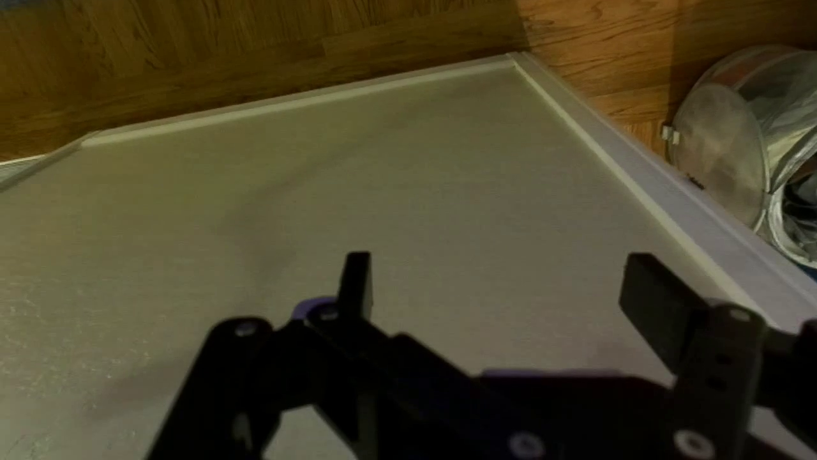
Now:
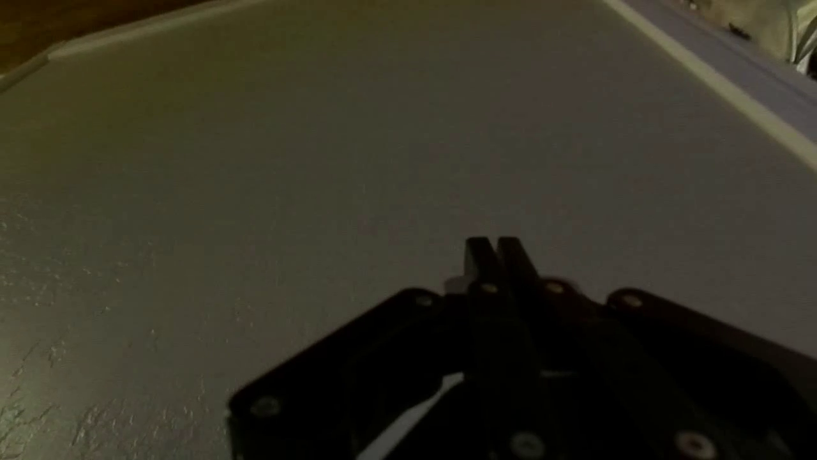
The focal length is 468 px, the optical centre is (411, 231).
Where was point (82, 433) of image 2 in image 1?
out of view
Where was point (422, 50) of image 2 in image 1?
[417, 169]
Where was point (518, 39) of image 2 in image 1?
[502, 166]
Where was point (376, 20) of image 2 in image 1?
[380, 135]
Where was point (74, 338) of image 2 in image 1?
[57, 434]
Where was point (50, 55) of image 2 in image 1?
[83, 142]
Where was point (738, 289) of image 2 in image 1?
hidden
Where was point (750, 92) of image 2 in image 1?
[696, 238]
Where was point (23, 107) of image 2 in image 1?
[50, 192]
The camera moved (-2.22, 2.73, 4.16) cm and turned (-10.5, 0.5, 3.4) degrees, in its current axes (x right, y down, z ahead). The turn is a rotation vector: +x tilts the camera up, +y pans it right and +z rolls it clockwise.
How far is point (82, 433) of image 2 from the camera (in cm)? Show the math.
In image 1: out of view, so can't triangulate
Depth by eye ≈ 29.8 cm
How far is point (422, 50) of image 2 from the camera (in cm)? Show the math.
In image 1: (417, 169)
Lens distortion: small
With the camera's turn undone = (417, 169) rotated by (10.5, -0.5, -3.4) degrees = (407, 78)
Parallax in y = 78 − 50 = 28 px
Pixels from centre = 78 − 231 = -153 px
Depth = (focal length × move down − pixels from centre × move ahead) / parallax = (468 × 2.73 − (-153) × 4.16) / 28 = (1277.64 − (-636.48)) / 28 = 1914.12 / 28 = 68.4 cm
